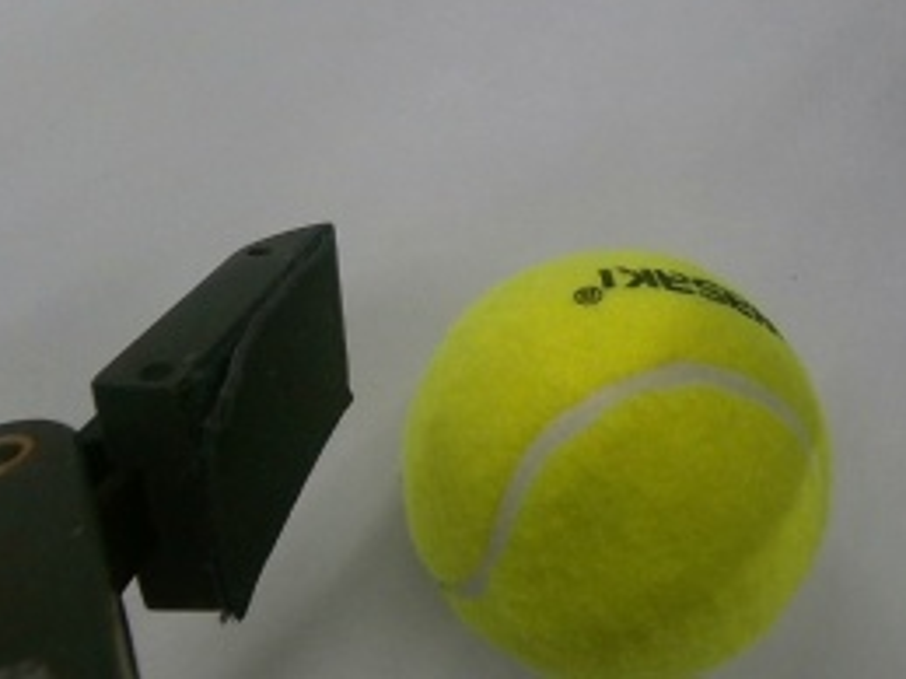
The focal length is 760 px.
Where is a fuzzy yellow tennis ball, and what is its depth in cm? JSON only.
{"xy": [617, 435], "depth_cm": 9.4}
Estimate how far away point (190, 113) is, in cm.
16.9
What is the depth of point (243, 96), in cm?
17.4
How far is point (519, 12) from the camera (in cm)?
20.2
